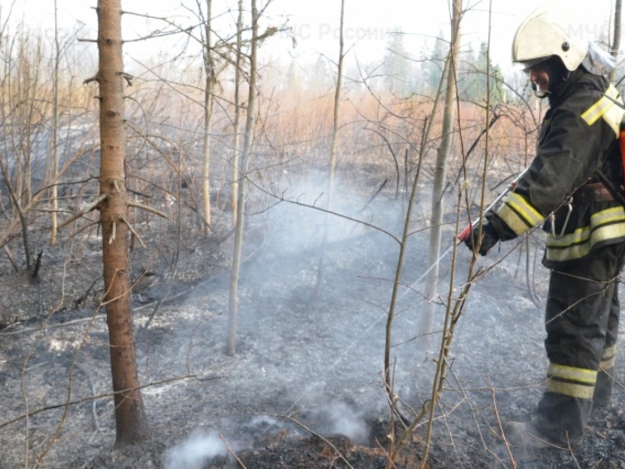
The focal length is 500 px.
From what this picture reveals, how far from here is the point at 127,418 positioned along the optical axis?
310 cm

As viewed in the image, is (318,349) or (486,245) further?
(318,349)

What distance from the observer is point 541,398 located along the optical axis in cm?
350

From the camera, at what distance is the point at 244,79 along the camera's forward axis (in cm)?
410

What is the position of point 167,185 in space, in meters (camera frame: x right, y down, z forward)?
(-2.00, -0.68, 7.02)

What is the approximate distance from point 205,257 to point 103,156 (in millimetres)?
3559

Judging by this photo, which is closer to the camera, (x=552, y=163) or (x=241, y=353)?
(x=552, y=163)

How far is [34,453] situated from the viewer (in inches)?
122

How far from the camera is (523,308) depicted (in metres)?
5.56

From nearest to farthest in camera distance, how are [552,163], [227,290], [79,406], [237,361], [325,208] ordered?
[552,163] → [79,406] → [237,361] → [227,290] → [325,208]

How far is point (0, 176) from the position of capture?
7.65 m

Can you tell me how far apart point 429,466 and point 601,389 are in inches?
59.9

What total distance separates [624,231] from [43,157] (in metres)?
8.51

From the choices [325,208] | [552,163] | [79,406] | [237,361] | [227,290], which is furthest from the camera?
[325,208]

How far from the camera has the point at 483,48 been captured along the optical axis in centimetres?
402

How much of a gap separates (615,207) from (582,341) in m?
0.84

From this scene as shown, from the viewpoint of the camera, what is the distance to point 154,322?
5026 mm

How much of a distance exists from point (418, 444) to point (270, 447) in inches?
36.5

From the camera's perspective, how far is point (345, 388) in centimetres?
389

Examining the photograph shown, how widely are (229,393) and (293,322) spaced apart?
1.45 meters

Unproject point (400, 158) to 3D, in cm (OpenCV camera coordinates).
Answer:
(199, -171, 1127)

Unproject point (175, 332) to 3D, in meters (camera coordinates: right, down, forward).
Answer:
(-1.32, 0.94, 4.89)

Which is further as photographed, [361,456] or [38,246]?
[38,246]
